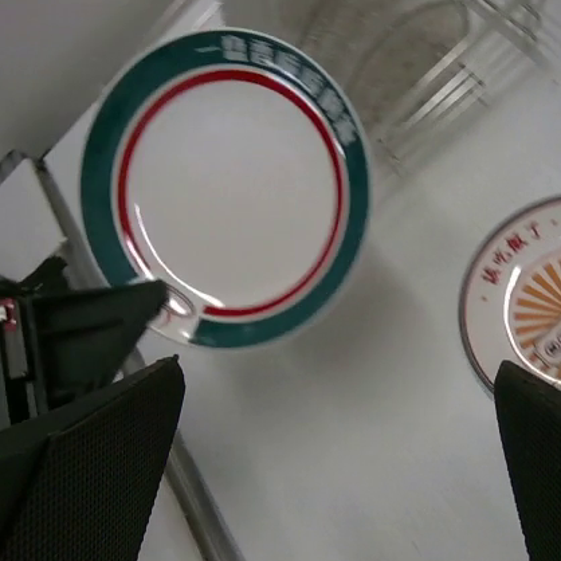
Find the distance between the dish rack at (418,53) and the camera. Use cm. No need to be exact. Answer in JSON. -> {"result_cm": 43}
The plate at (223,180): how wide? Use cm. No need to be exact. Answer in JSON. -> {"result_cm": 19}
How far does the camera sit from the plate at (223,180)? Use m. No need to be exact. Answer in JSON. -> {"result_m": 0.35}
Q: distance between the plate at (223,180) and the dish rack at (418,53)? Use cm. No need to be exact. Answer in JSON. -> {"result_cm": 21}
